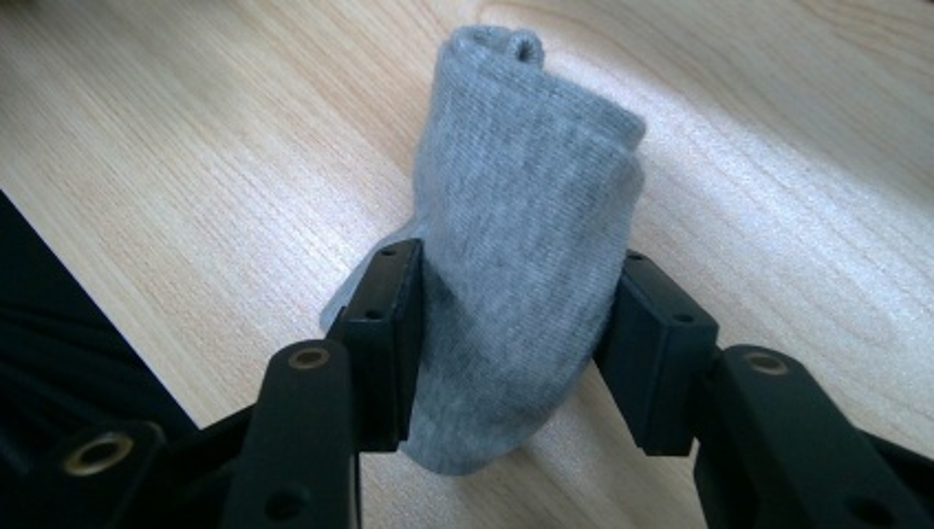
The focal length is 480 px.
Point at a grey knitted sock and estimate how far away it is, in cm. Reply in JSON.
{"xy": [529, 177], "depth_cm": 7.5}
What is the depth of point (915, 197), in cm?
10.4
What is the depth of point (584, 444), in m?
0.114
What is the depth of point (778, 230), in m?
0.109
